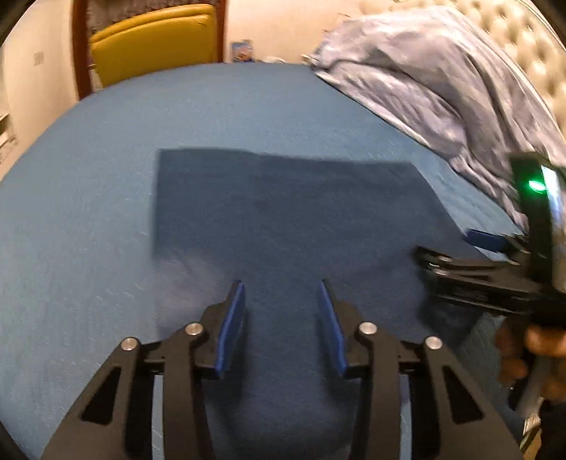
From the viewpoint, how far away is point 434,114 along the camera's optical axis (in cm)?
42.0

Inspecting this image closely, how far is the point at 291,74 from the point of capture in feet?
2.638

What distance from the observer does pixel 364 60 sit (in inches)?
22.63

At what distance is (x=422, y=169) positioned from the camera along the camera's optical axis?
0.329 metres

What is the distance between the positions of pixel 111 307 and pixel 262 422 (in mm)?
137

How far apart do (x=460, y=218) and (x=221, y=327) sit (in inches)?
13.10

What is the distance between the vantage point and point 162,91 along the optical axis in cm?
54.6

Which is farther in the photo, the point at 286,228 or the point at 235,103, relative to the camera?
the point at 235,103

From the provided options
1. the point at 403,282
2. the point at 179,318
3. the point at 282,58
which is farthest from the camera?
the point at 282,58

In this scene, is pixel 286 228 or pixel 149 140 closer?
pixel 286 228

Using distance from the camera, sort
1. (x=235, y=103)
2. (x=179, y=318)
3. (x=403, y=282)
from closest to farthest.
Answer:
(x=179, y=318), (x=403, y=282), (x=235, y=103)

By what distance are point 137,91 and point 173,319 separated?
2.888ft

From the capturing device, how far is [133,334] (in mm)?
123

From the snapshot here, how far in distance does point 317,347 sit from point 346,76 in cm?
84.9

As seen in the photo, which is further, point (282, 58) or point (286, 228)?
point (282, 58)

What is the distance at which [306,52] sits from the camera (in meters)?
1.590

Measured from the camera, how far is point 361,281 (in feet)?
0.558

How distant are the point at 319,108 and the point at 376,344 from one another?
515 millimetres

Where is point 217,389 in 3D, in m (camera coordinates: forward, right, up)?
(0.109, -0.039, -0.096)

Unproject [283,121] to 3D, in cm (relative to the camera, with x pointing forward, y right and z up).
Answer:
(37.9, 0.1, 19.7)

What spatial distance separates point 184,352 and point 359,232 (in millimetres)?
179

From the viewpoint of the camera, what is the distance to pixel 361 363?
0.203 feet

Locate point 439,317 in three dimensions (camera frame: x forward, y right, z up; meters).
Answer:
(0.150, 0.134, -0.075)
